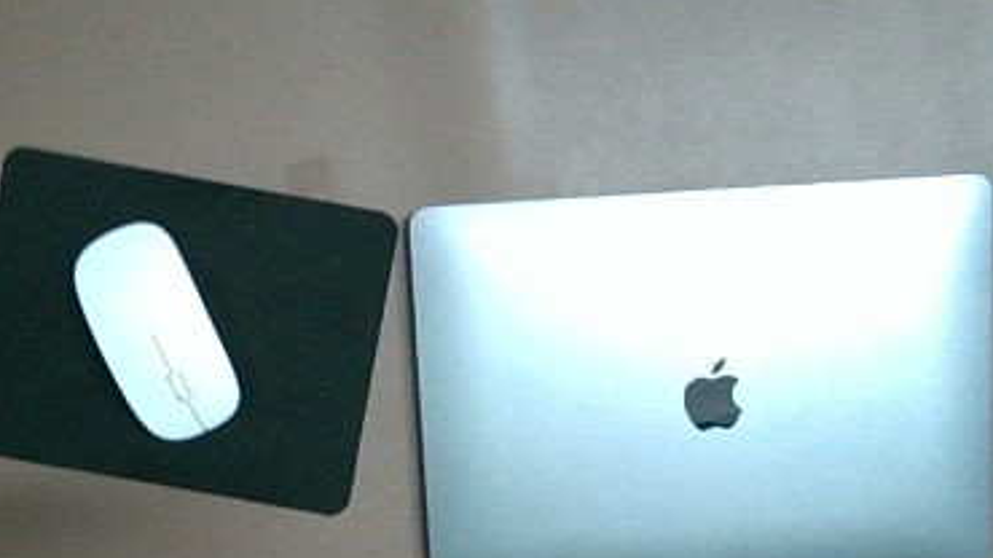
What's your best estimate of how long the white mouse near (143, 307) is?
I'd say 112 millimeters.
